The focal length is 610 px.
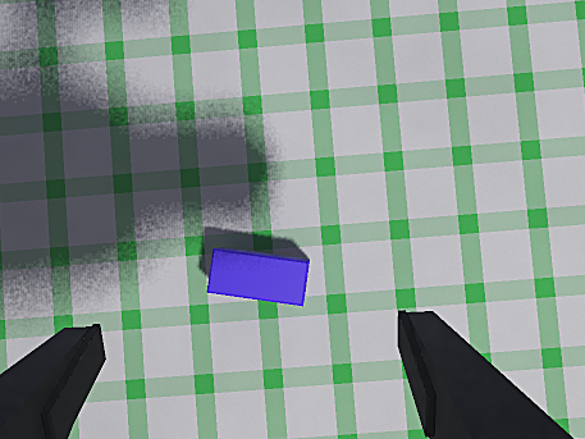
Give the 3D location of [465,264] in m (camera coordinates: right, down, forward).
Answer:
(0.074, 0.019, 0.264)

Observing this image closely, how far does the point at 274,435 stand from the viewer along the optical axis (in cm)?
26.5

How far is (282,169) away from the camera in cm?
26.8

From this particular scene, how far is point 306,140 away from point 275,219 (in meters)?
0.037

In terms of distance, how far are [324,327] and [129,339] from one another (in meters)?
0.084

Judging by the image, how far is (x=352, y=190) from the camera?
0.874 ft

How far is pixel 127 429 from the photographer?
268mm

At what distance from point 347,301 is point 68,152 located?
0.455 ft

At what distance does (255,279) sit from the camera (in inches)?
9.52

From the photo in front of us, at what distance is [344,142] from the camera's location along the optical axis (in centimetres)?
26.7

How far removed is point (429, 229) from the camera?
10.42 inches

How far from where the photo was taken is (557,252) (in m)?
0.262

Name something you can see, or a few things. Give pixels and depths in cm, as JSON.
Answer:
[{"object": "block", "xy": [257, 275], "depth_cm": 24.2}]

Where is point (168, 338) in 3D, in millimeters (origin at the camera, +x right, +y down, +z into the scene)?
(-54, 51, 268)

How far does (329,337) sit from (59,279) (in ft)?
0.395
